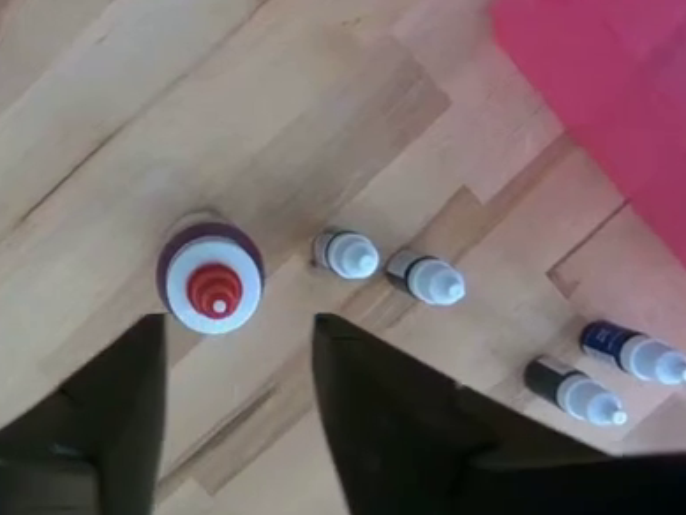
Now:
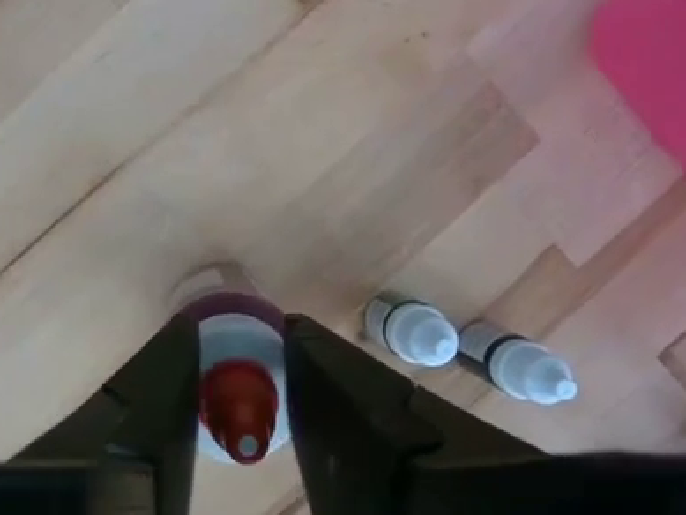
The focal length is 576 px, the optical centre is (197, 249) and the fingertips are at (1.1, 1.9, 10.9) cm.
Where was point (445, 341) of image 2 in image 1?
[366, 256]
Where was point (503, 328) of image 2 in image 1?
[422, 253]
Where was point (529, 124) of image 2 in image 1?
[443, 90]
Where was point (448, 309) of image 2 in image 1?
[380, 239]
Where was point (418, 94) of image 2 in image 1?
[354, 67]
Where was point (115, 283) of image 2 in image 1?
[115, 224]
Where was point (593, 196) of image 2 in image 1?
[495, 148]
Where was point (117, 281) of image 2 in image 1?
[117, 223]
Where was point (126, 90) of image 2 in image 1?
[119, 68]
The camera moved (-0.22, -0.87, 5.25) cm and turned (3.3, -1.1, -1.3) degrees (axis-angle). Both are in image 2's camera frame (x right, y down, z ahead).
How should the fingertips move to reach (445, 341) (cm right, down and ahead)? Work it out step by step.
Match in image 1: (366, 256)
Lens distortion: small
With the camera's turn undone = (366, 256) rotated by (-3.3, 1.1, 1.3) degrees = (378, 293)
Disparity in x = 378 − 445 = -67 px
Pixels from centre = 378 − 197 = 181 px
Depth = (focal length × move right − pixels from centre × move ahead) ÷ disparity = (576 × (-0.22) − 181 × 5.25) ÷ (-67) = (-126.72 − 950.25) ÷ (-67) = -1076.97 ÷ (-67) = 16.1 cm
Right of the camera = (x − centre x) × depth ÷ focal length = (445 − 197) × 16.1 ÷ 576 = 6.9 cm
Down from the camera = (y − centre y) × depth ÷ focal length = (341 − 249) × 16.1 ÷ 576 = 2.6 cm
From the fingertips = (right, down, depth) − fingertips = (6.9, 2.6, 16.1) − (1.1, 1.9, 10.9) = (5.8, 0.7, 5.2) cm
Would the fingertips close on that exact spot? no
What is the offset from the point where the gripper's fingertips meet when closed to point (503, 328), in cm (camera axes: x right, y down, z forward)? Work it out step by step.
Match in image 1: (422, 253)
Lens distortion: small
With the camera's turn undone = (422, 253) rotated by (-3.3, 1.1, 1.3) degrees = (435, 292)
Disparity in x = 435 − 503 = -68 px
Pixels from centre = 435 − 197 = 238 px
Depth = (focal length × move right − pixels from centre × move ahead) ÷ disparity = (576 × (-0.22) − 238 × 5.25) ÷ (-68) = (-126.72 − 1249.5) ÷ (-68) = -1376.22 ÷ (-68) = 20.2 cm
Right of the camera = (x − centre x) × depth ÷ focal length = (503 − 197) × 20.2 ÷ 576 = 10.7 cm
Down from the camera = (y − centre y) × depth ÷ focal length = (328 − 249) × 20.2 ÷ 576 = 2.8 cm
From the fingertips = (right, down, depth) − fingertips = (10.7, 2.8, 20.2) − (1.1, 1.9, 10.9) = (9.6, 0.9, 9.3) cm
Would the fingertips close on that exact spot? no
